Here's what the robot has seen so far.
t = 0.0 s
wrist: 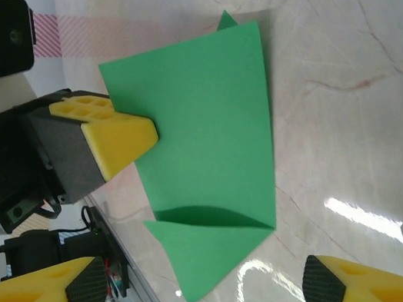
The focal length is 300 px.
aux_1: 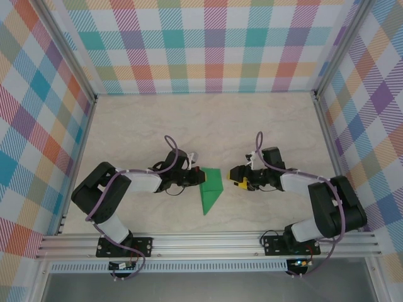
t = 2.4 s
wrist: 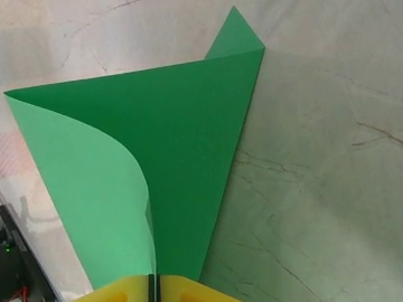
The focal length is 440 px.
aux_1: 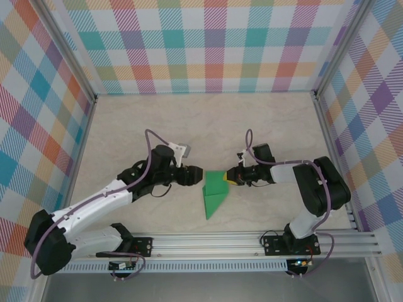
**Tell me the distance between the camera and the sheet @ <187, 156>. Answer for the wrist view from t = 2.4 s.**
The depth is 11.4 centimeters.

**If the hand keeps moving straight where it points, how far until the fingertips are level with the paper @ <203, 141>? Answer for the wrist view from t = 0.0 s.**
About 8.3 centimeters.

